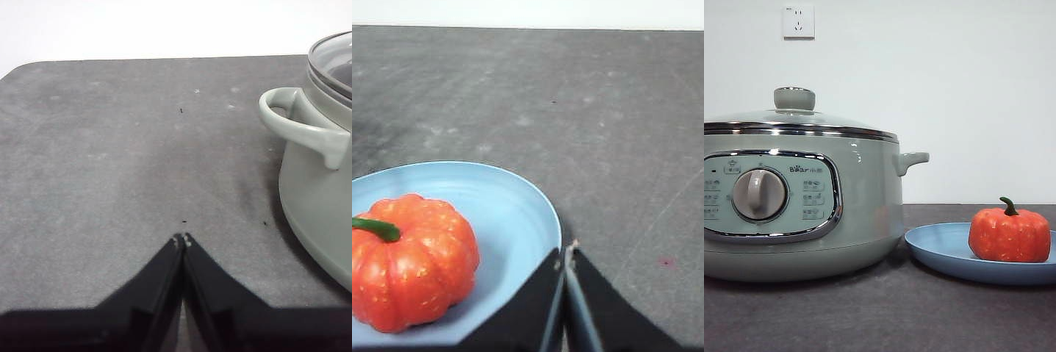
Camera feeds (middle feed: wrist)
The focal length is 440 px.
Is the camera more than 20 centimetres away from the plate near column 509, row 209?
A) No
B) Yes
B
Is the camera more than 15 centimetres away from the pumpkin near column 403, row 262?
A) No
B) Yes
B
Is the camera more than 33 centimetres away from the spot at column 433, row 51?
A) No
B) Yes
B
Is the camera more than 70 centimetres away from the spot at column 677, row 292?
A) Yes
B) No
B
